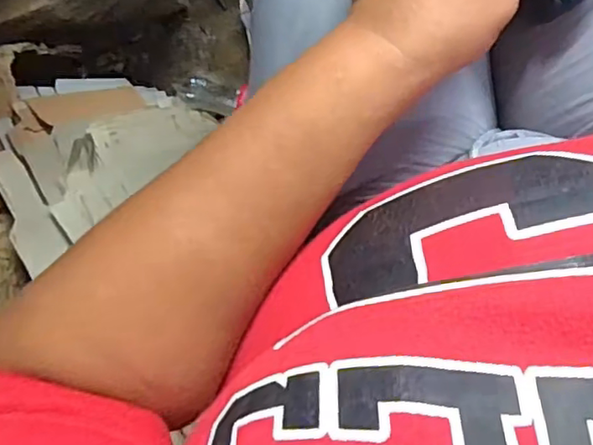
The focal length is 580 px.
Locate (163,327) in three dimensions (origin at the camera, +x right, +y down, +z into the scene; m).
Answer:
(-0.046, 0.036, 0.231)

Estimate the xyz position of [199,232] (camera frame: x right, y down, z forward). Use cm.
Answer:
(-3.5, 0.2, 23.2)

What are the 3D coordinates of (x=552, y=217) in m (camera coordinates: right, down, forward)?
(0.088, -0.002, 0.190)

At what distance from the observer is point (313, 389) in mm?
152

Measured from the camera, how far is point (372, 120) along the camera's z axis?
23.7cm

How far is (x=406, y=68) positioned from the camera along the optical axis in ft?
0.76

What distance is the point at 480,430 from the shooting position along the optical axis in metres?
0.13

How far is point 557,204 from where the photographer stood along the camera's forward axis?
0.629 feet

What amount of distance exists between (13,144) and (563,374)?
54.1 cm

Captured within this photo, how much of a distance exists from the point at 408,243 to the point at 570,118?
15.0 cm

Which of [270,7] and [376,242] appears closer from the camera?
[376,242]

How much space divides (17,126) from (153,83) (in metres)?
0.26

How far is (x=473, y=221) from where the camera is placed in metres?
0.20

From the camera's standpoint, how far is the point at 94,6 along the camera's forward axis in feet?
2.04

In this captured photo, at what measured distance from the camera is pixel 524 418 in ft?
0.44

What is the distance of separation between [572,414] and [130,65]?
75.2 centimetres

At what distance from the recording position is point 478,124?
1.044 feet

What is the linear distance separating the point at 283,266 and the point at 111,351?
7.2cm

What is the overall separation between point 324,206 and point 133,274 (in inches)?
3.13

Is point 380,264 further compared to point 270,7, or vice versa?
point 270,7
